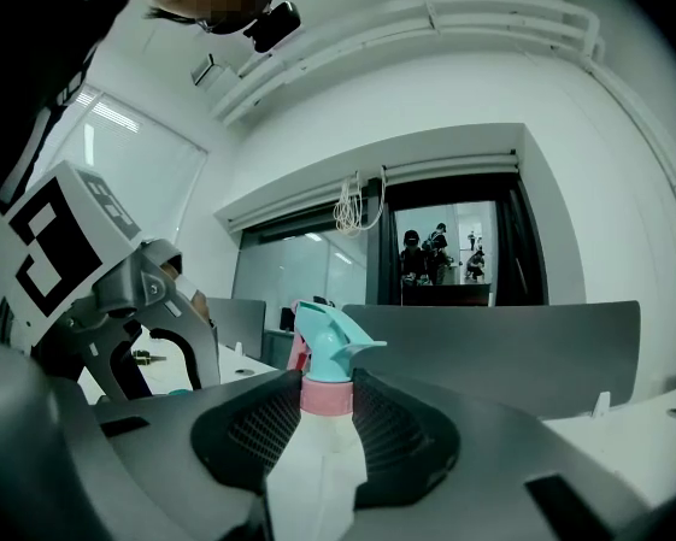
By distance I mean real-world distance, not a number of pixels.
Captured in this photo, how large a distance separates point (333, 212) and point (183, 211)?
48.43 inches

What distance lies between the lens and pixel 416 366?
1.169ft

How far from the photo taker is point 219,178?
143.3cm

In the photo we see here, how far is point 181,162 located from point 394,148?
167.1 centimetres

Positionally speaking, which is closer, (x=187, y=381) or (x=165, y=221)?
(x=187, y=381)

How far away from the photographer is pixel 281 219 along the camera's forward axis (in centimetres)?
152.8

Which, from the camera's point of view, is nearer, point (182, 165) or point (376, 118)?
point (376, 118)

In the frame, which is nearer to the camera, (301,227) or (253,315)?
(253,315)

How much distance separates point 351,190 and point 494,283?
3.183 ft

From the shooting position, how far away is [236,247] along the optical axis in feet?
5.292

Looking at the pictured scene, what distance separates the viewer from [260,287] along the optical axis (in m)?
1.530

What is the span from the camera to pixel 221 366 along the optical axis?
509 millimetres

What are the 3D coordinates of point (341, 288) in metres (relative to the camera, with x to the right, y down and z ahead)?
(0.025, 0.120, 1.207)

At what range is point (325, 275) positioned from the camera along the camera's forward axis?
1.289 metres

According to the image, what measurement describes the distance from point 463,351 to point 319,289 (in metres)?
1.042

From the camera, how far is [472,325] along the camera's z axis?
0.320m

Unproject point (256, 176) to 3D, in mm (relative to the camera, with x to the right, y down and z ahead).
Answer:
(-587, -694, 1184)
